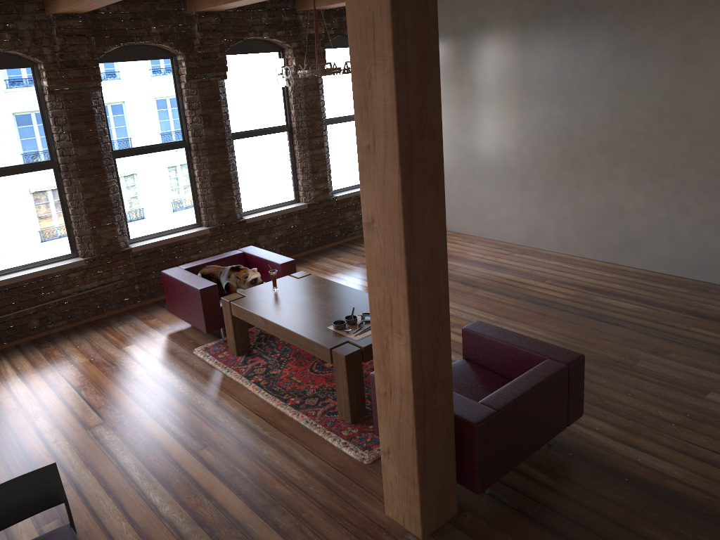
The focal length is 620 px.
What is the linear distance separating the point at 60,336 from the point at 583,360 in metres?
5.14

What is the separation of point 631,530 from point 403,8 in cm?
288

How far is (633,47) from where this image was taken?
6.47 m

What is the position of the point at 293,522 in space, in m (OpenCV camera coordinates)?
(-0.38, 1.60, 3.54)

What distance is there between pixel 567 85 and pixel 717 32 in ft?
5.34

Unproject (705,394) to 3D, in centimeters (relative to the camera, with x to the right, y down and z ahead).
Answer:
(248, 110, 447)

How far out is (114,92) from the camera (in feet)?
22.1

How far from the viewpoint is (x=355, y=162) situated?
9068 mm

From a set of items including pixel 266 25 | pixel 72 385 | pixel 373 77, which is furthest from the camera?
pixel 266 25

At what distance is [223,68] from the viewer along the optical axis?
23.8ft

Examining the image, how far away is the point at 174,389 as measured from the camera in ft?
16.8

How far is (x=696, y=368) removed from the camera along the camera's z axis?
4824 mm

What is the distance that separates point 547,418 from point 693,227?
3756mm

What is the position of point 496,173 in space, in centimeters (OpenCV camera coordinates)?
(179, -89, 820)

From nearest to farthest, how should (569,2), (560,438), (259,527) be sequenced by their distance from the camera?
(259,527)
(560,438)
(569,2)

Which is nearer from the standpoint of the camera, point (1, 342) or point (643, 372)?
point (643, 372)

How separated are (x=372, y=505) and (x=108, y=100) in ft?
16.9

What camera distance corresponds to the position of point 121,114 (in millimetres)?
6812

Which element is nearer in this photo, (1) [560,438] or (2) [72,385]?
(1) [560,438]

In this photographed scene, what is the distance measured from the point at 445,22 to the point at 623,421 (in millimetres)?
5789

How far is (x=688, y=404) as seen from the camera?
172 inches

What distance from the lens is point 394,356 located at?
3.12 m

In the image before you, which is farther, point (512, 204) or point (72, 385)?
point (512, 204)
